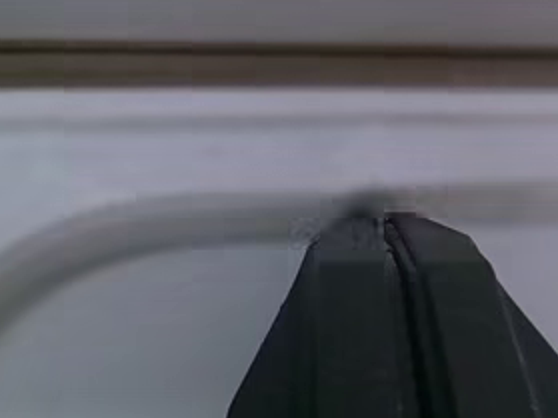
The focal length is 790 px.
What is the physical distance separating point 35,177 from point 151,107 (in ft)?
0.055

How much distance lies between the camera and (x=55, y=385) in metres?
0.089

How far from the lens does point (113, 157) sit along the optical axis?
0.097m

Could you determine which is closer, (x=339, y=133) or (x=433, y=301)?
(x=433, y=301)

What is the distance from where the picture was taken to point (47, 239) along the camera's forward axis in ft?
0.302

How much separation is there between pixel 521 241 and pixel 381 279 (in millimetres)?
38

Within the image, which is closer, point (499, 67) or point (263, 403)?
point (263, 403)

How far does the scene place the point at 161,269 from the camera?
0.313 ft

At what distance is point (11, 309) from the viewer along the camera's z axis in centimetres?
9.1

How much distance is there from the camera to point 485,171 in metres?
0.103

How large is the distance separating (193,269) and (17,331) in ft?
0.069

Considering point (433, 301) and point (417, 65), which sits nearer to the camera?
point (433, 301)

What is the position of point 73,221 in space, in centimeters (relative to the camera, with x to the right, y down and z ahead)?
(-2.4, 0.1, 9.3)

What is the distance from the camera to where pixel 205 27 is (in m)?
0.106

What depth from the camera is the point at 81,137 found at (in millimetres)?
98

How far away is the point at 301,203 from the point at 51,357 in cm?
3.4

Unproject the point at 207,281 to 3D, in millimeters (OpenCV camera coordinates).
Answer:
(-9, 9, 95)
